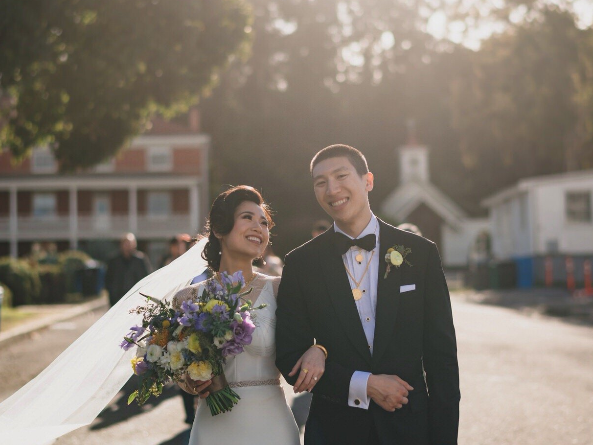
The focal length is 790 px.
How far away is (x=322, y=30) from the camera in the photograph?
58953 millimetres

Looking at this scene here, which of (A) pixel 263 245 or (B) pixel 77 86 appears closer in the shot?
(A) pixel 263 245

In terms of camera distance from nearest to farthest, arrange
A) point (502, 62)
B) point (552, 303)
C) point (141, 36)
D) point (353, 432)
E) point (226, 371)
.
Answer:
point (353, 432) < point (226, 371) < point (141, 36) < point (552, 303) < point (502, 62)

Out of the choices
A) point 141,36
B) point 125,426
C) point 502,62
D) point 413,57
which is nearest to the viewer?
point 125,426

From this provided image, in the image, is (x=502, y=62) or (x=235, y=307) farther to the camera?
(x=502, y=62)

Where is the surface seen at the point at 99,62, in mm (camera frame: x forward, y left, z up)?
(16378, 4116, 3336)

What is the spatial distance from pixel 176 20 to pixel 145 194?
35.3 m

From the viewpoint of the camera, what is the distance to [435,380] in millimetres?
3673

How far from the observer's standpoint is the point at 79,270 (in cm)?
3079

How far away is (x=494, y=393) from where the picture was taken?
10.5 m

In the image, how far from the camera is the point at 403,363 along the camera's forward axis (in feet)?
12.1

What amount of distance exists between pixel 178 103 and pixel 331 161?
50.4 ft

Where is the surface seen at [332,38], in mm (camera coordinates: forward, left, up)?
(60188, -2768, 13993)

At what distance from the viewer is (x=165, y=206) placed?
50.8 meters

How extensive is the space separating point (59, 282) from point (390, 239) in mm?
26978

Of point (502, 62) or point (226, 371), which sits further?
point (502, 62)

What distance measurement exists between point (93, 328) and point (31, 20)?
33.9 ft

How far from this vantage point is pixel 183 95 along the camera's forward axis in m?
18.5

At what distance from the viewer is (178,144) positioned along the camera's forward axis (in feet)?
168

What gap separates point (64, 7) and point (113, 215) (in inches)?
1457

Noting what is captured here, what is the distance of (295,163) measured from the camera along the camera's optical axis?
55.9 meters

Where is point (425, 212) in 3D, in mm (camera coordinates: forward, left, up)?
(56054, -9157, 691)

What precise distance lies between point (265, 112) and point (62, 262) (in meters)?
28.2
